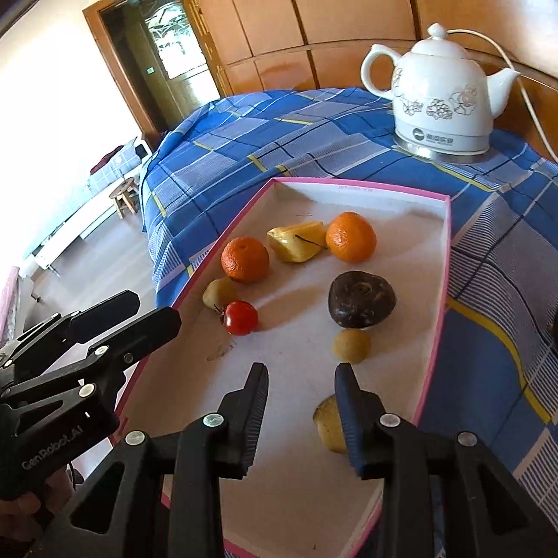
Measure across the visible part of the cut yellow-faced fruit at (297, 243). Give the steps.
Physical size ≈ 3.1 cm
Opposite edges: (294, 225), (301, 262)
Size in pixels = √((301 − 294)² + (262 − 225)²) = 38 px
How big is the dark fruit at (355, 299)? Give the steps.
Physical size ≈ 4.4 cm
Opposite edges: (328, 299), (395, 299)
Size in pixels = 395 − 328 = 67 px
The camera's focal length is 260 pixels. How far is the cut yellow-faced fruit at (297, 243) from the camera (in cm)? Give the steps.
Distance = focal length × physical size / size in pixels = 260 × 3.1 / 38 = 21.2 cm
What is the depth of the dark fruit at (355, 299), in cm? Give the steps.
Distance = focal length × physical size / size in pixels = 260 × 4.4 / 67 = 17.1 cm
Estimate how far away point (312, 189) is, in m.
0.259
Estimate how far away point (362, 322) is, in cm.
16.2
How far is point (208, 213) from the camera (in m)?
0.271
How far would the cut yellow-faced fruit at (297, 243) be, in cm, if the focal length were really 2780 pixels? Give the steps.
Distance = focal length × physical size / size in pixels = 2780 × 3.1 / 38 = 226.8 cm
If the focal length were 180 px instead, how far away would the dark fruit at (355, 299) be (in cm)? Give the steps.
Distance = focal length × physical size / size in pixels = 180 × 4.4 / 67 = 11.8 cm
